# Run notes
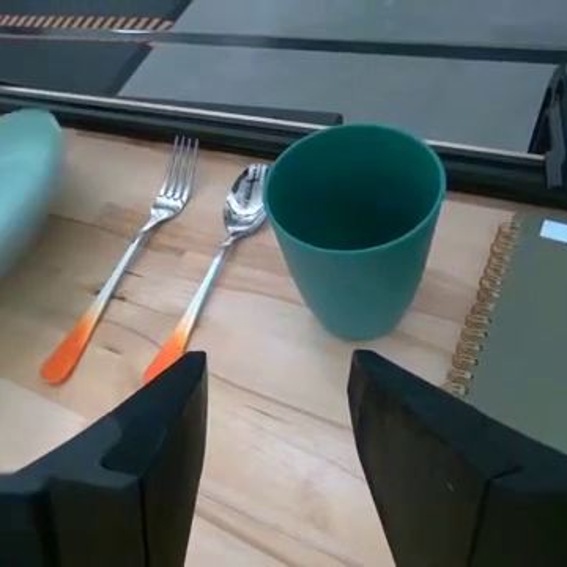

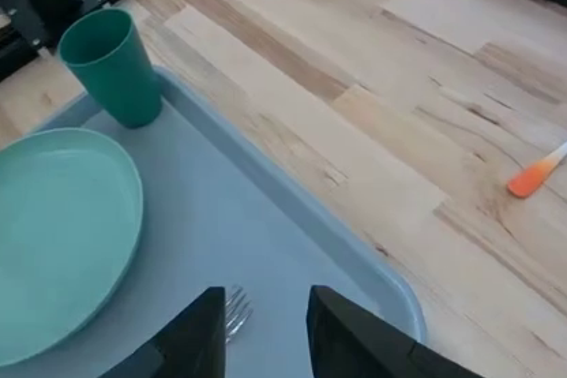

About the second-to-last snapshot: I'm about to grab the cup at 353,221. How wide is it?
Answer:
About 3 in.
